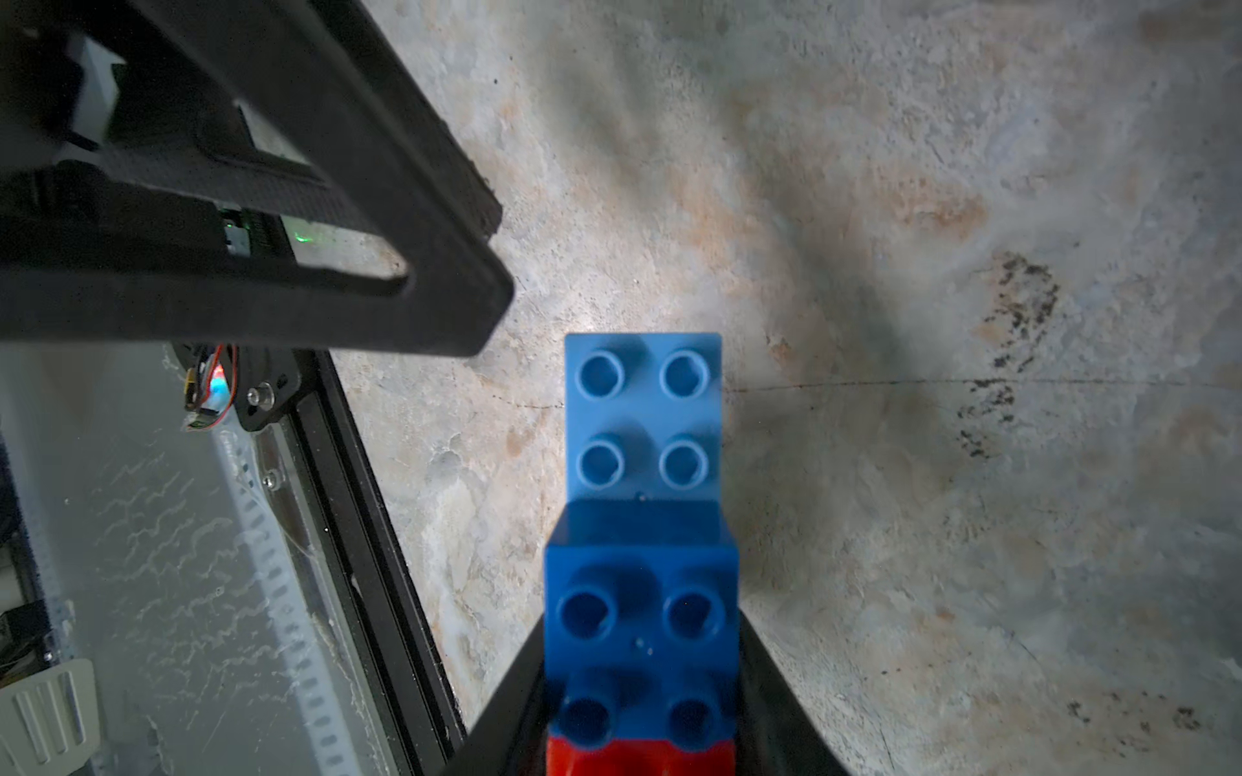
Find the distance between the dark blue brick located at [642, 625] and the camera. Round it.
About 0.07 meters.

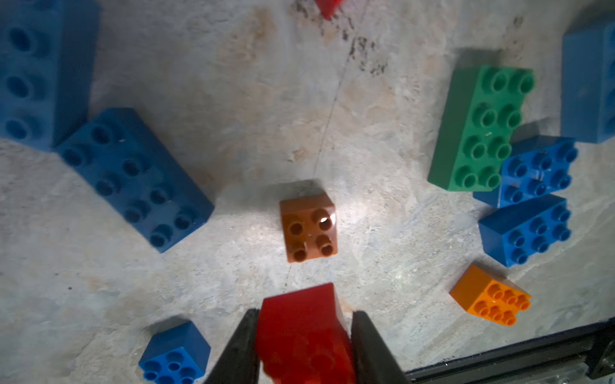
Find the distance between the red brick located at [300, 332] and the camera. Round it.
About 0.08 meters.

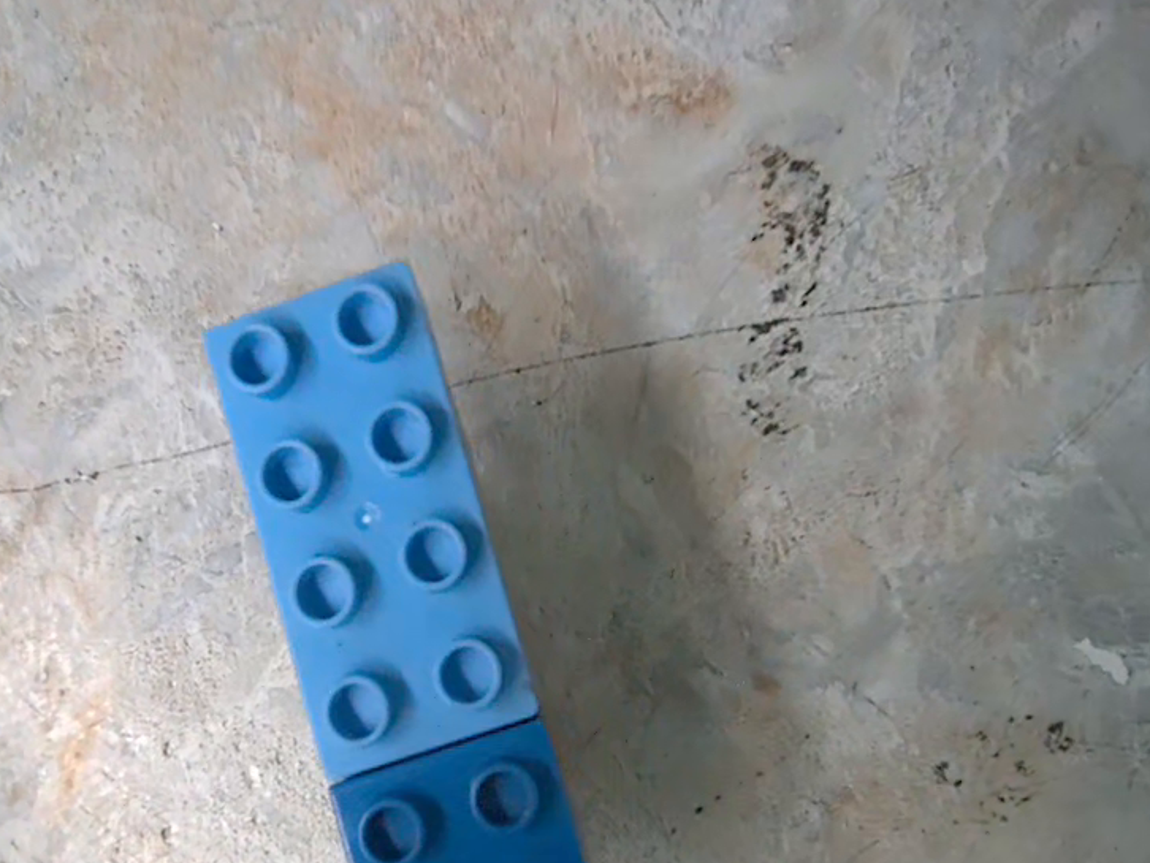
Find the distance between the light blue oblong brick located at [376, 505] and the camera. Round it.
About 0.15 meters.

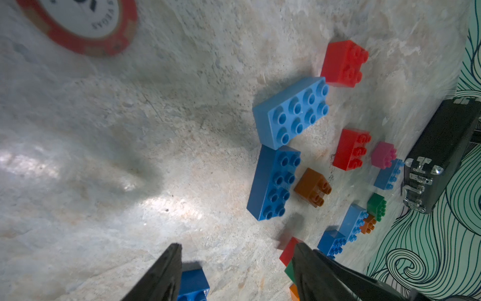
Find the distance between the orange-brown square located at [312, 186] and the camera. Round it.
About 0.19 meters.

